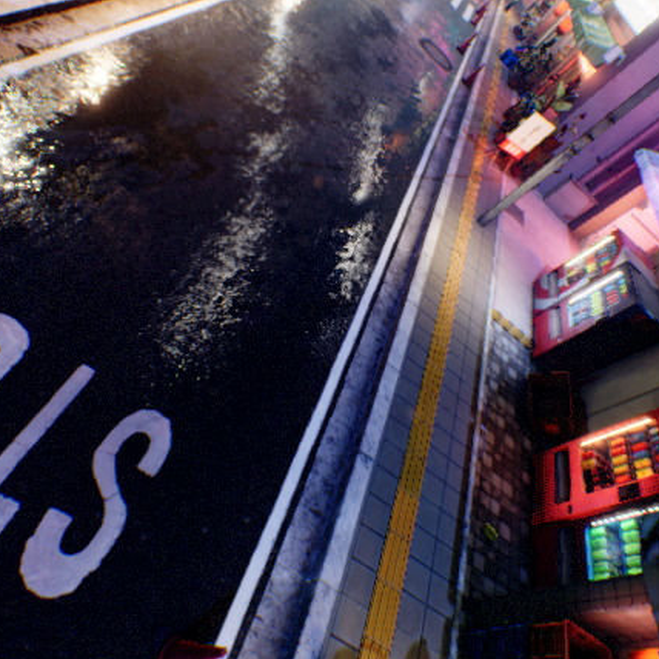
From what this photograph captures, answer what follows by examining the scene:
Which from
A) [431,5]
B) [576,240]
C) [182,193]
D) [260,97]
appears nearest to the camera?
[182,193]

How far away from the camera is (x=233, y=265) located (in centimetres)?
621

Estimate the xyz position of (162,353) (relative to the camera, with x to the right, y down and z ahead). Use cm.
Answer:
(-168, 21, 517)

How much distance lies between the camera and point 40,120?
5.59 m

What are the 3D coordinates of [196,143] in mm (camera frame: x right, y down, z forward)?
(-1862, -2633, 6838)

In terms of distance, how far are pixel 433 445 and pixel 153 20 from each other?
7700 millimetres

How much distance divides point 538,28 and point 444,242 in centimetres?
2037

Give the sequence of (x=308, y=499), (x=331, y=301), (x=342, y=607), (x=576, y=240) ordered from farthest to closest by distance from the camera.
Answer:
(x=576, y=240)
(x=331, y=301)
(x=308, y=499)
(x=342, y=607)

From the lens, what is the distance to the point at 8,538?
3879mm

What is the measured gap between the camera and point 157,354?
5.13 m

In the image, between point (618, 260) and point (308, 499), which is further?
point (618, 260)

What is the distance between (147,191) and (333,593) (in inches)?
190

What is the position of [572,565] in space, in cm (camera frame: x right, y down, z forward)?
(288, 276, 595)

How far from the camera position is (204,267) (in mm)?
5947

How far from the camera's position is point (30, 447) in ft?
13.7

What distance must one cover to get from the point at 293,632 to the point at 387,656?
0.94m

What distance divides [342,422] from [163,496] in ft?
7.20

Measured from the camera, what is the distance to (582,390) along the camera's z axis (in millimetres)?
8650

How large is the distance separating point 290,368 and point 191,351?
1.19m

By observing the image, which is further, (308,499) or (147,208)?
(147,208)

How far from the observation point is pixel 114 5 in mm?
7189

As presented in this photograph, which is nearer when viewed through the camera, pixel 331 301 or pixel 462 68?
pixel 331 301

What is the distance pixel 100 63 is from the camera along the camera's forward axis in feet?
21.4
